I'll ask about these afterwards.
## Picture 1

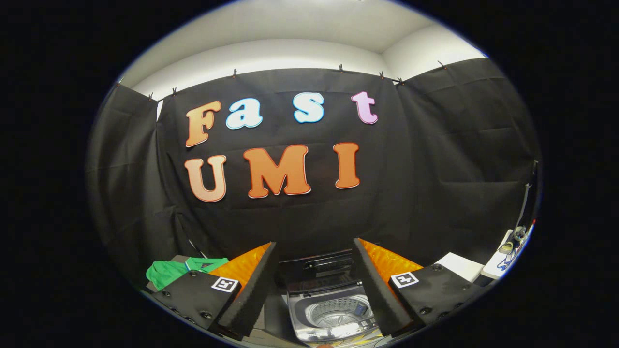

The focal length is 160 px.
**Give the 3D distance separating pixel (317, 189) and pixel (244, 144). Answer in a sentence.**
The direct distance between pixel (317, 189) and pixel (244, 144) works out to 544 millimetres.

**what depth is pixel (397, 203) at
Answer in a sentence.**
Pixel (397, 203) has a depth from the camera of 1054 millimetres.

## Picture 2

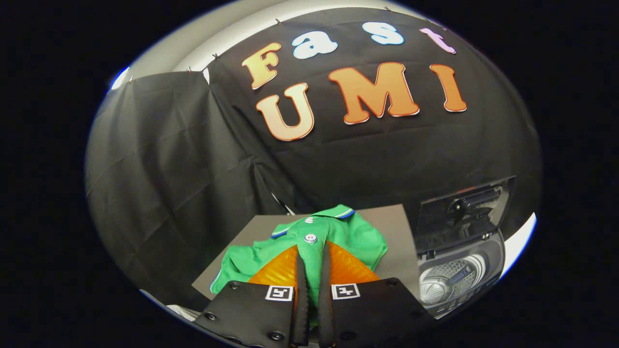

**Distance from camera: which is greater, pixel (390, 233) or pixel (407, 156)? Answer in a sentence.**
When pixel (390, 233) and pixel (407, 156) are compared by camera distance, the farther is pixel (407, 156).

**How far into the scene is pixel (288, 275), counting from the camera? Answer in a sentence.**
Pixel (288, 275) lies at roughly 85 millimetres from the camera.

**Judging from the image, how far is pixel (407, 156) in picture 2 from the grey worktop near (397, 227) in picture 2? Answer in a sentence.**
distance from pixel (407, 156) in picture 2 to the grey worktop near (397, 227) in picture 2 is roughly 612 millimetres

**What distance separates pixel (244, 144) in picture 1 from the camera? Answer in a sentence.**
Pixel (244, 144) in picture 1 is at a depth of 847 millimetres.

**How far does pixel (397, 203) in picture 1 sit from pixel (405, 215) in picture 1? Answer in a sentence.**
distance from pixel (405, 215) in picture 1 to pixel (397, 203) in picture 1 is roughly 147 millimetres

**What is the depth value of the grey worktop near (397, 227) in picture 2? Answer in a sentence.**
The grey worktop near (397, 227) in picture 2 sits 230 millimetres from the camera.

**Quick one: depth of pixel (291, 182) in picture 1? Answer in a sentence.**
The distance from the camera to pixel (291, 182) in picture 1 is 925 millimetres.

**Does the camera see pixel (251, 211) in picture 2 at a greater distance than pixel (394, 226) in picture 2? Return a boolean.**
True

